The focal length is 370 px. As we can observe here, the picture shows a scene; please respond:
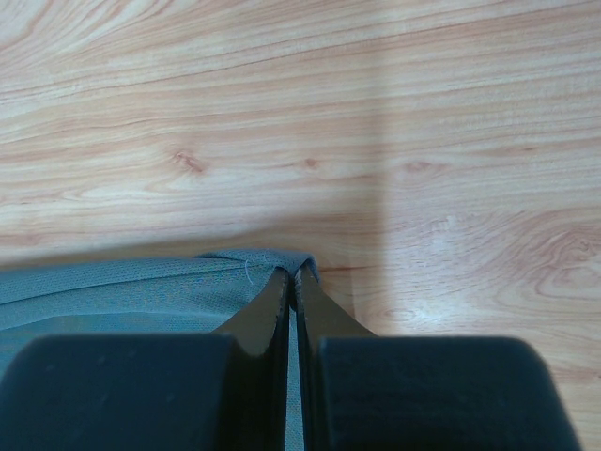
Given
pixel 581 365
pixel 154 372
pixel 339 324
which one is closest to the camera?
pixel 154 372

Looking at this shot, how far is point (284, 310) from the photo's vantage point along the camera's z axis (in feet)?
0.32

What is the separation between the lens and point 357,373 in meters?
0.03

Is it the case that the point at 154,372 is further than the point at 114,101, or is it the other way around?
the point at 114,101

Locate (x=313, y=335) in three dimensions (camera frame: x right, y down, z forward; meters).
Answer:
(0.004, 0.024, 0.079)

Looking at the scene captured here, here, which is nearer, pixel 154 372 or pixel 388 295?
pixel 154 372

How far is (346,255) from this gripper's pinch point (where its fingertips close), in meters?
0.03

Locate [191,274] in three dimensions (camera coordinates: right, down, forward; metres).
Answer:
(-0.051, 0.025, 0.176)

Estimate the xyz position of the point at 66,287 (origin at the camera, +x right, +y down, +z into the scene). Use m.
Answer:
(-0.123, 0.034, 0.192)

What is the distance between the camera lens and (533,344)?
0.513ft

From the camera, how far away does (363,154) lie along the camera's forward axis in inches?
6.07

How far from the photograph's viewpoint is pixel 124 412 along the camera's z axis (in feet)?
0.10

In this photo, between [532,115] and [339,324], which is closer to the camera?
[339,324]

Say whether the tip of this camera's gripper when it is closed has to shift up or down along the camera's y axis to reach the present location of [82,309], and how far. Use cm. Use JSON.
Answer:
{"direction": "down", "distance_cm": 2.6}

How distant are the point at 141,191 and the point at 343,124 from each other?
0.332 feet

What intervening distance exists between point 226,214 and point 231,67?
0.214ft

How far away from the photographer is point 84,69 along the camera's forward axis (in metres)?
0.17

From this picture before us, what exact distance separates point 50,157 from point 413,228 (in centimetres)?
18.0

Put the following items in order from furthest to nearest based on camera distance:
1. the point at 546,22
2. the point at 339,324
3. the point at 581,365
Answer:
the point at 581,365
the point at 546,22
the point at 339,324

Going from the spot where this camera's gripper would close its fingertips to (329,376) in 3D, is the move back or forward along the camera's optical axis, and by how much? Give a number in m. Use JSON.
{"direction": "back", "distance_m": 0.115}

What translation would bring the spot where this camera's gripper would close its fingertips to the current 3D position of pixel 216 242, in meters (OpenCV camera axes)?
(-0.037, -0.011, 0.025)

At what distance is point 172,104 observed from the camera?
6.50 inches

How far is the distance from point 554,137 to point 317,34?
10.2 cm

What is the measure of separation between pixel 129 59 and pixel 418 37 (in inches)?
4.98

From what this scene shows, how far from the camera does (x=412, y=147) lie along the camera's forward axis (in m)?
0.15

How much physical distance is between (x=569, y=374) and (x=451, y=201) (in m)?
0.09

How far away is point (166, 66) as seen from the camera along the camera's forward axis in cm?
16.2
